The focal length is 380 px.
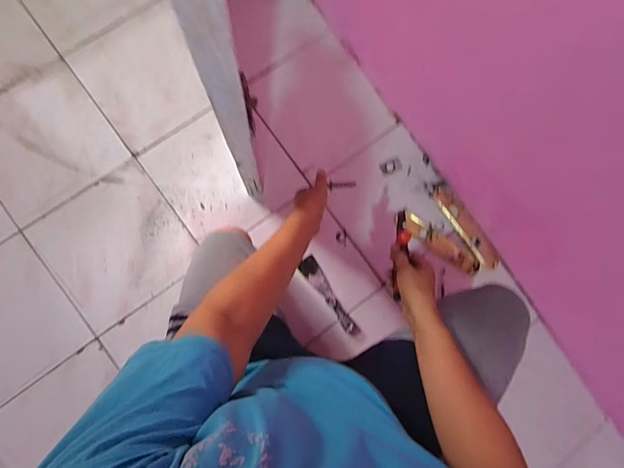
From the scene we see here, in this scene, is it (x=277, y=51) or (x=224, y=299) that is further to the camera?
(x=277, y=51)

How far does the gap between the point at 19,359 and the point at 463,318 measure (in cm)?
94.6

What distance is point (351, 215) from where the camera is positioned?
94.3 cm

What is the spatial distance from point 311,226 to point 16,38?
0.892 m

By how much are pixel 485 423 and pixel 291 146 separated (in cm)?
70.6

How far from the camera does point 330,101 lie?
3.051ft

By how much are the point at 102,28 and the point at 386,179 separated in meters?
0.790

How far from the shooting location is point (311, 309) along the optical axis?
888 mm

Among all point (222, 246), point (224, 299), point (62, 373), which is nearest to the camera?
point (224, 299)

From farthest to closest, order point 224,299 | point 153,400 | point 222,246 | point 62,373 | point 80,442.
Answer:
point 62,373
point 222,246
point 224,299
point 153,400
point 80,442

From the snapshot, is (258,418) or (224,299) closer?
(258,418)

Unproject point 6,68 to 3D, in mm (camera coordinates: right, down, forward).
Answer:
(-731, -396, 897)

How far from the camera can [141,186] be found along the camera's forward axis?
891 millimetres

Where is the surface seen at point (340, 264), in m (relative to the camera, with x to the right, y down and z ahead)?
(0.069, 0.073, 0.916)

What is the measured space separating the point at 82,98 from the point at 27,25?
0.743ft

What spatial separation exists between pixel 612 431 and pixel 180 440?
1.090 metres

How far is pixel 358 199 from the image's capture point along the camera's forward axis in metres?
0.939

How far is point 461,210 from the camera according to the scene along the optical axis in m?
0.937

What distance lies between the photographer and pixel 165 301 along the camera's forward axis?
0.877 meters

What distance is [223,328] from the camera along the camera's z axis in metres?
0.436

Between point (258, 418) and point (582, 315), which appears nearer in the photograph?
point (258, 418)

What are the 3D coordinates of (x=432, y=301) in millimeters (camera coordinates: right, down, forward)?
(186, 105, 580)

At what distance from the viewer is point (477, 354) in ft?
1.922
